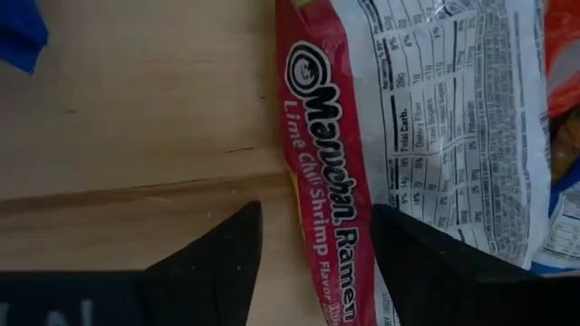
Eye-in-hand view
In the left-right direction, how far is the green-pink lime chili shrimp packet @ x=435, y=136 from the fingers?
Around 3.9 cm to the right.
